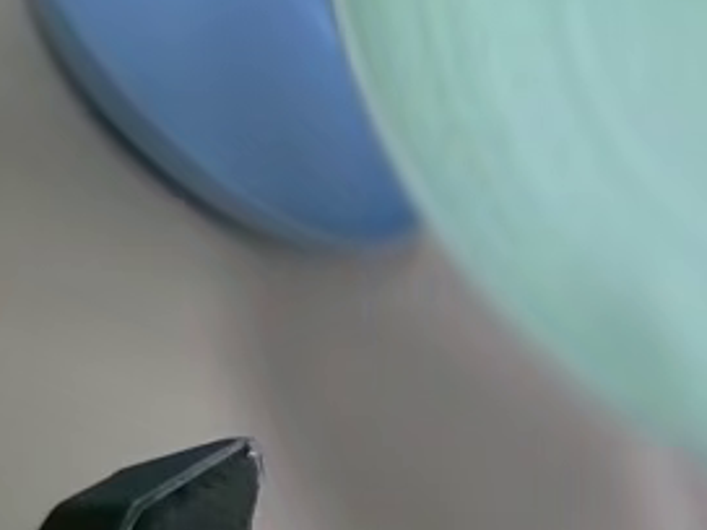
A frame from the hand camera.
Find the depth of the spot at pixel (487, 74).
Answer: 19.9 cm
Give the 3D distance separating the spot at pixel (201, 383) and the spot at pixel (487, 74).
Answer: 15.9 cm
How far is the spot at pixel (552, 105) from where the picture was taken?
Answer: 19.8 cm
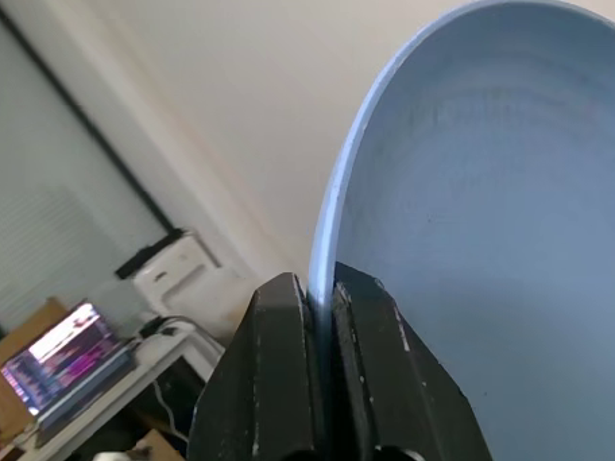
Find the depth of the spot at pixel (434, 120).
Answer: 13.8 cm
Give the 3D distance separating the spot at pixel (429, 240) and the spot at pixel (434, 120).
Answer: 3.0 cm
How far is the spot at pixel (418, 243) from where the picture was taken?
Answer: 13.2 cm
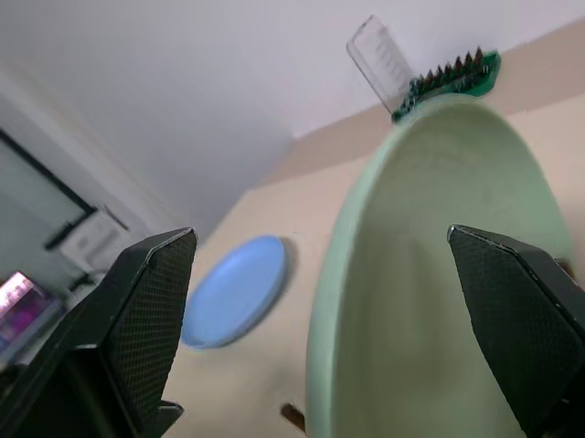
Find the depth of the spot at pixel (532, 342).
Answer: 6.8 cm
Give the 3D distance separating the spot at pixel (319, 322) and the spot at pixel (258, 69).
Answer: 81.8 cm
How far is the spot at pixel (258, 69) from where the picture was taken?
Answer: 81.4 cm
